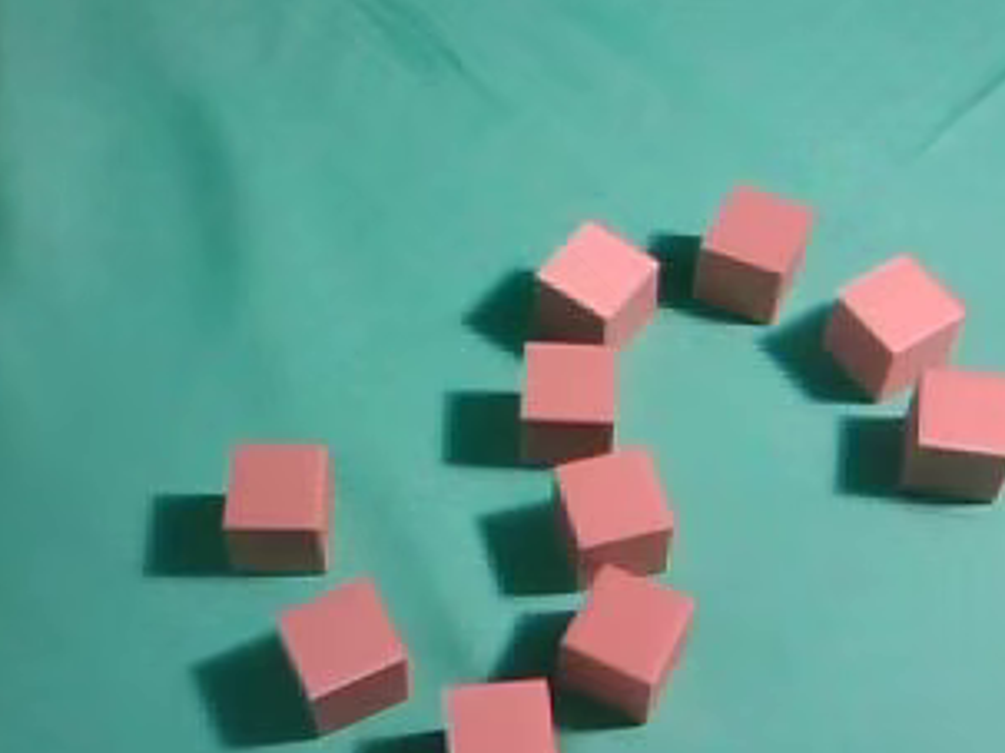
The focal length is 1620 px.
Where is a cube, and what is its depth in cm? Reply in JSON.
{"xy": [893, 326], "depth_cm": 53.8}
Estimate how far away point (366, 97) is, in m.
0.642
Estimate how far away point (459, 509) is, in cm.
53.5
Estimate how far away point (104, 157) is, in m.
0.629
